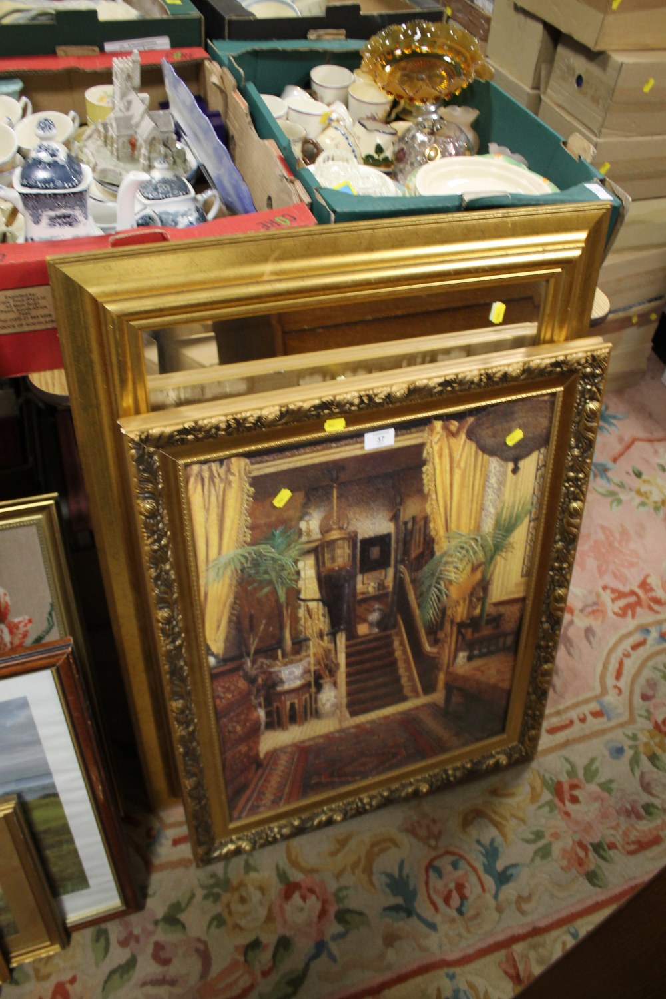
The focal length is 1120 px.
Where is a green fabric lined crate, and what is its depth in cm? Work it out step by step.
Pixel: (487, 126)
Edge pixels: (209, 51), (619, 198)
Apparent size = √((619 − 209)² + (198 − 51)²) = 436 px
Physical size ≈ 63.8 cm
Distance from the camera = focal length × physical size ÷ apparent size = 1120 × 63.8 ÷ 436 = 163.9 cm
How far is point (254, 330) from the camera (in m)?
1.321
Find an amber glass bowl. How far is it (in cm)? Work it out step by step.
Pixel: (423, 61)
Edge pixels: (362, 59), (491, 68)
Apparent size = √((491 − 362)² + (68 − 59)²) = 129 px
Physical size ≈ 20.1 cm
Distance from the camera = focal length × physical size ÷ apparent size = 1120 × 20.1 ÷ 129 = 174.5 cm
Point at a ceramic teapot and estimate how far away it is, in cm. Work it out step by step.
Pixel: (162, 200)
Edge pixels: (118, 196), (219, 205)
Apparent size = √((219 − 118)² + (205 − 196)²) = 101 px
Physical size ≈ 13.0 cm
Distance from the camera = focal length × physical size ÷ apparent size = 1120 × 13.0 ÷ 101 = 144.2 cm
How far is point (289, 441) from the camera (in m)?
1.316
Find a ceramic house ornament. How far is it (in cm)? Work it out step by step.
Pixel: (130, 131)
Edge pixels: (118, 186), (134, 51)
Apparent size = √((134 − 118)² + (186 − 51)²) = 136 px
Physical size ≈ 19.7 cm
Distance from the camera = focal length × physical size ÷ apparent size = 1120 × 19.7 ÷ 136 = 162.2 cm
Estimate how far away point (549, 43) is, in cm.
207.9
